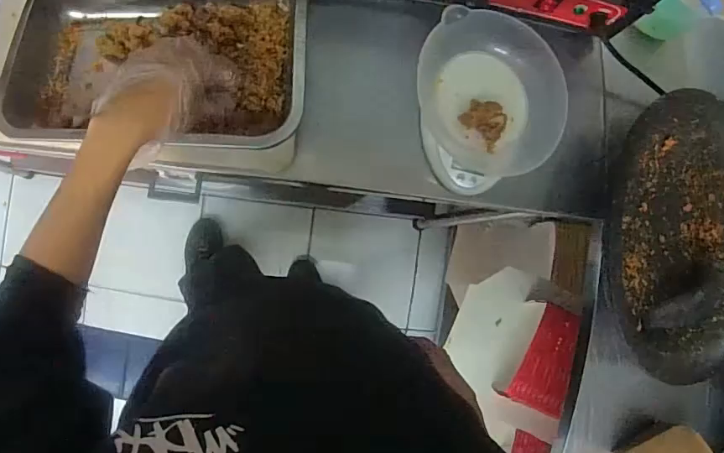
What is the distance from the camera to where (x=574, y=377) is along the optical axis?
1.970 feet

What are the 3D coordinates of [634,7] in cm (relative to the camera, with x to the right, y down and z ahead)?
(32.6, -22.7, 49.0)

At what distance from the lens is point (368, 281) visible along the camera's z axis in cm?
139.3

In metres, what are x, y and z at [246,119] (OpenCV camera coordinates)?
(-0.111, -0.104, 0.489)

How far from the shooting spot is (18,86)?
42.0 cm

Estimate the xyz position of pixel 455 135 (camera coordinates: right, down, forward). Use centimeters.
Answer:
(10.2, -9.3, 54.0)

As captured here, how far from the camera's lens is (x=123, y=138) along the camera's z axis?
1.193 ft

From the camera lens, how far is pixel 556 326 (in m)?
0.873

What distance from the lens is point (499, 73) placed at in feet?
1.761

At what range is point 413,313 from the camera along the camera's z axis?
1.405 m

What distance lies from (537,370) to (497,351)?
0.136 metres

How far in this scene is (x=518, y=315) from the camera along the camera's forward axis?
100.5cm

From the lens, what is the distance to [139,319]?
142.8 cm
